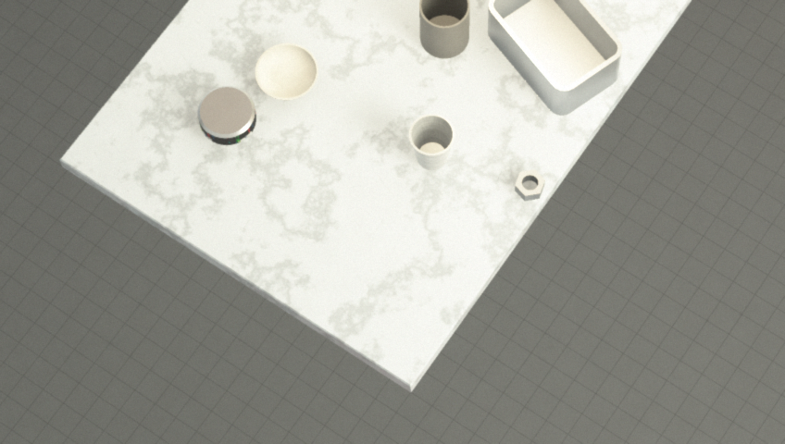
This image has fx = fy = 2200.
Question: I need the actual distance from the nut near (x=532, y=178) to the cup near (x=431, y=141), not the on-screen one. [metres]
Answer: Close to 0.16 meters.

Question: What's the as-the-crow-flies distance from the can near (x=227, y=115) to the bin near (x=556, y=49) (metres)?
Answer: Around 0.50 meters, point to point.

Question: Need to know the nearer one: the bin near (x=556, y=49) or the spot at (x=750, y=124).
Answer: It's the bin near (x=556, y=49).

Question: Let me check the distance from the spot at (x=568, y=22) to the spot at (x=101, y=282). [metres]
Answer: Approximately 1.22 meters.

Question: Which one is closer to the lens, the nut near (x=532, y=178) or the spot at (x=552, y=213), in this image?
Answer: Going with the nut near (x=532, y=178).

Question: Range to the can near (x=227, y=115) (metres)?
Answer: 3.23 meters from the camera.

